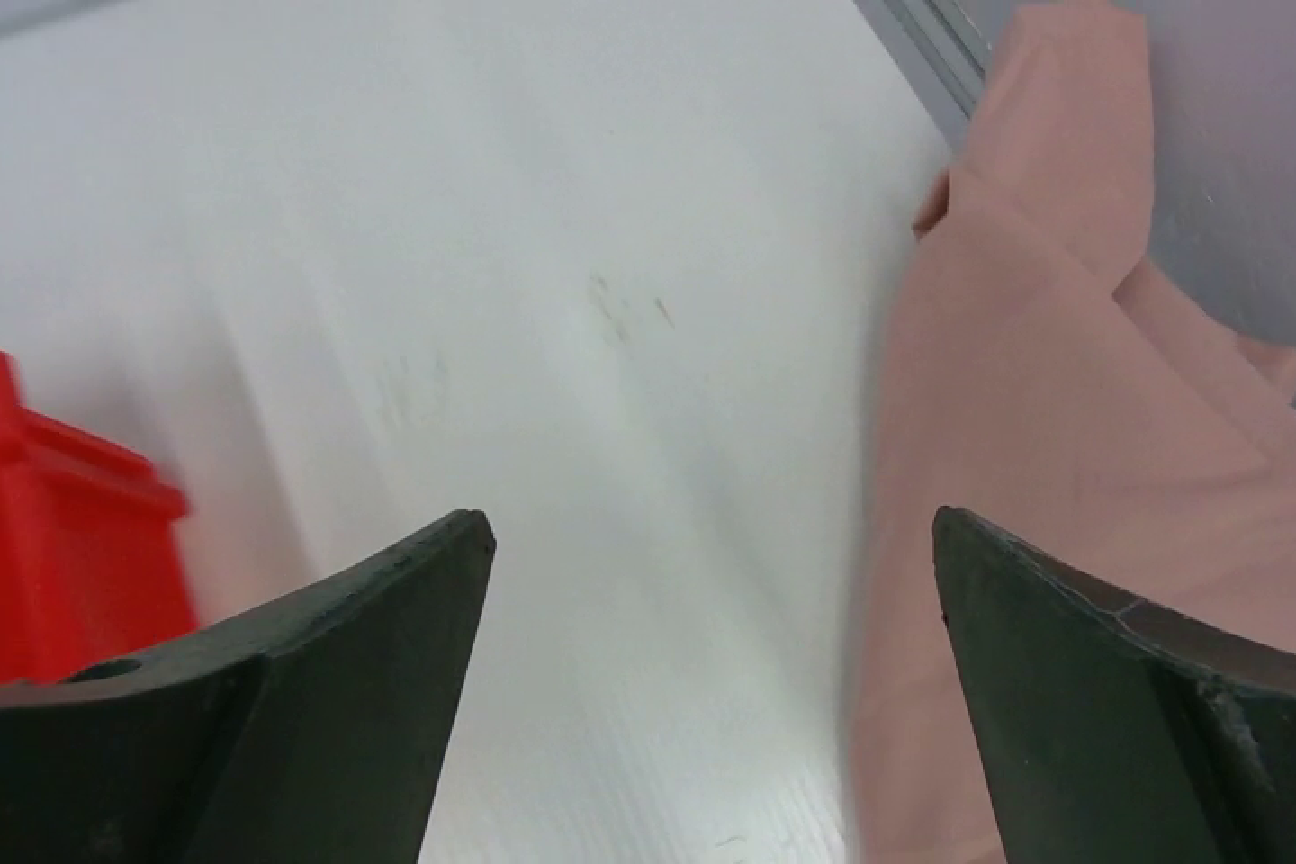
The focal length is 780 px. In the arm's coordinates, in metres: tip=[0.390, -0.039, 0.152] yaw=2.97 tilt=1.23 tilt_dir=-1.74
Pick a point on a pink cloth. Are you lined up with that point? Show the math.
Pink cloth: at (1086, 414)
Where the gripper would land if lowered straight down: (706, 609)
Error right in the image ≈ 0.122 m
Error up in the image ≈ 0.056 m
Image right, in the arm's axes = (cos(yaw), sin(yaw)) = (cos(2.97), sin(2.97)) = (-0.985, 0.171)
Image up, in the arm's axes = (-sin(yaw), cos(yaw)) = (-0.171, -0.985)
Move = error right × image right + error up × image up = 0.122 × (-0.985, 0.171) + 0.056 × (-0.171, -0.985) = (-0.130, -0.034) m
Goal = tip + move = (0.390, -0.039) + (-0.130, -0.034) = (0.260, -0.073) m
Distance to move = √((-0.130)² + (-0.034)²) = 0.134 m
Lined up (within 0.02 m)? 0.134 ≥ 0.02, so no
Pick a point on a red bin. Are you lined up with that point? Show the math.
Red bin: at (69, 567)
Where the gripper would land if lowered straight down: (706, 609)
Error right in the image ≈ -0.176 m
Error up in the image ≈ 0.002 m
Image right, in the arm's axes = (cos(yaw), sin(yaw)) = (cos(2.97), sin(2.97)) = (-0.985, 0.171)
Image up, in the arm's axes = (-sin(yaw), cos(yaw)) = (-0.171, -0.985)
Move = error right × image right + error up × image up = -0.176 × (-0.985, 0.171) + 0.002 × (-0.171, -0.985) = (0.173, -0.032) m
Goal = tip + move = (0.390, -0.039) + (0.173, -0.032) = (0.563, -0.071) m
Distance to move = √(0.173² + (-0.032)²) = 0.176 m
Lined up (within 0.02 m)? 0.176 ≥ 0.02, so no
